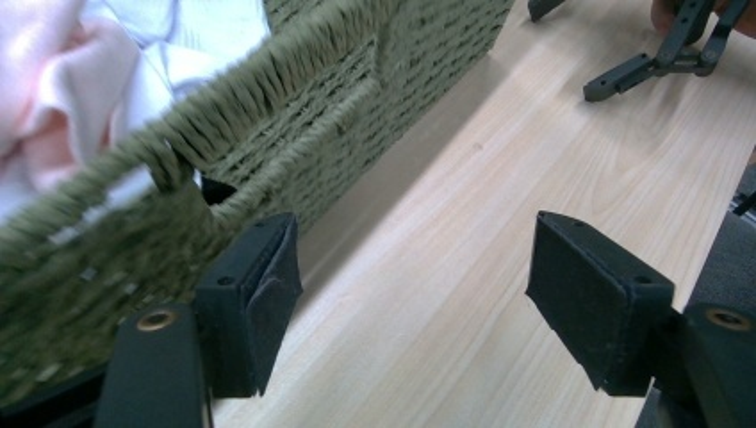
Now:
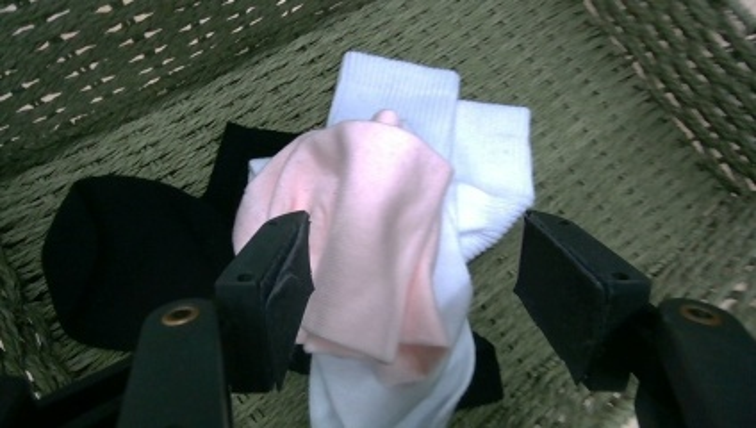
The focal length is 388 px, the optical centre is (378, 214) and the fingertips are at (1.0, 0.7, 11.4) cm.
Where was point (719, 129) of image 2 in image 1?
out of view
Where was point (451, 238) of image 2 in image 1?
[159, 89]
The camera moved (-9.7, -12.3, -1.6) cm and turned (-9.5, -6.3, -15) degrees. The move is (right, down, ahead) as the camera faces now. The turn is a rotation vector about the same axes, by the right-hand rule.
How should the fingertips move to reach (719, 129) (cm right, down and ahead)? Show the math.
Same point in image 1: out of view, so can't triangulate
Depth ≈ 23.9 cm
Right of the camera ≈ 21.2 cm
Down from the camera ≈ -5.3 cm
From the fingertips = (right, down, depth) − fingertips = (21.2, -5.3, 23.9) − (1.0, 0.7, 11.4) = (20.2, -6.0, 12.5) cm
Between the fingers? no
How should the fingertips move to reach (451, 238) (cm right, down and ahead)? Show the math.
Same point in image 1: (159, 89)
Lens distortion: small
Without the rotation = (159, 89) rotated by (9.5, 6.3, 15) degrees = (245, -28)
Parallax in y = -28 − 238 = -266 px
Pixels from centre = -28 − 214 = -242 px
Depth = (focal length × move down − pixels from centre × move ahead) ÷ parallax = (388 × (-12.3) − (-242) × (-1.6)) ÷ (-266) = (-4772.4 − 387.2) ÷ (-266) = -5159.6 ÷ (-266) = 19.4 cm
Right of the camera = (x − centre x) × depth ÷ focal length = (451 − 378) × 19.4 ÷ 388 = 3.6 cm
Down from the camera = (y − centre y) × depth ÷ focal length = (238 − 214) × 19.4 ÷ 388 = 1.2 cm
From the fingertips = (right, down, depth) − fingertips = (3.6, 1.2, 19.4) − (1.0, 0.7, 11.4) = (2.6, 0.5, 8.0) cm
Between the fingers? no
